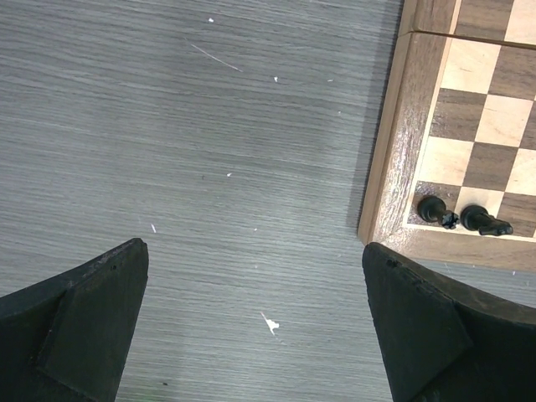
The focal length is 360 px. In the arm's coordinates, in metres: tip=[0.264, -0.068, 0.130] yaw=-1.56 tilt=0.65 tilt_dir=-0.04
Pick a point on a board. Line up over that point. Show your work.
Board: at (498, 115)
Going straight down, the gripper lands at: (250, 192)
Gap right in the picture ~ 0.157 m
Gap up in the picture ~ 0.054 m
Picture right, in the arm's axes = (cos(yaw), sin(yaw)) = (cos(-1.56), sin(-1.56)) = (0.011, -1.000)
Picture up, in the arm's axes = (-sin(yaw), cos(yaw)) = (1.000, 0.011)
Move = gap right * picture right + gap up * picture up = 0.157 * (0.011, -1.000) + 0.054 * (1.000, 0.011) = (0.056, -0.156) m
Goal = tip + move = (0.264, -0.068) + (0.056, -0.156) = (0.320, -0.224) m
Length of the move = sqrt(0.056**2 + (-0.156)**2) = 0.166 m
Lined up before moving (within 0.02 m)? 0.166 >= 0.02, so no
